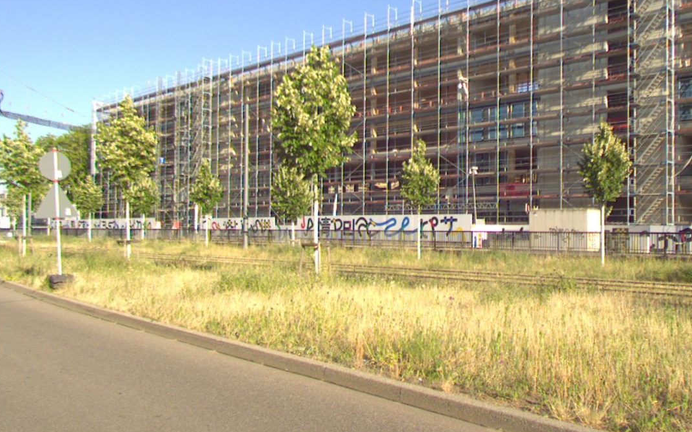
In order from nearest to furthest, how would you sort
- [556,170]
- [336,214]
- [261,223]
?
1. [556,170]
2. [336,214]
3. [261,223]

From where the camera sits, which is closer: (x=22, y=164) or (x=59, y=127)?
(x=22, y=164)

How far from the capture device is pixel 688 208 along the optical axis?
143 feet

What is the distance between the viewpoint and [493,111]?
181 ft

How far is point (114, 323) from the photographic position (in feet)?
32.2

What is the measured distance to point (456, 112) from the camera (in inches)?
2216

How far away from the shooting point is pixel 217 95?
81.5m

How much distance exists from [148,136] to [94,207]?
43.3 meters

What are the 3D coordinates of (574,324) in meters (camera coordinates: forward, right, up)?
(8.28, 3.03, -1.39)

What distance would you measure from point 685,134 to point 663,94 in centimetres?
403

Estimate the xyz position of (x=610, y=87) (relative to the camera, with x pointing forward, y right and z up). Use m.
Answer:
(45.92, 19.59, 9.25)

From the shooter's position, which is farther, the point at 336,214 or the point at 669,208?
the point at 336,214

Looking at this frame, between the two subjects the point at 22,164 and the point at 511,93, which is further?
the point at 511,93

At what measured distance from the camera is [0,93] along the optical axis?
33565 mm

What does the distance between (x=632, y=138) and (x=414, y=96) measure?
2261cm

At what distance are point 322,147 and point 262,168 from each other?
62.7 metres

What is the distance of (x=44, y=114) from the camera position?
35837mm

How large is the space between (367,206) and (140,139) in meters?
40.3

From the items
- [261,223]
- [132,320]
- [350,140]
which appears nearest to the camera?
[132,320]

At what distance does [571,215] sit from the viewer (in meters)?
41.8

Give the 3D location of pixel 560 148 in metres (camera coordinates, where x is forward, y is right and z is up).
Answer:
(48.17, 16.53, 5.09)

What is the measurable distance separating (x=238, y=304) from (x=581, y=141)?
42640mm

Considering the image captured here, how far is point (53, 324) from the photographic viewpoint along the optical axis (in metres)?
10.0
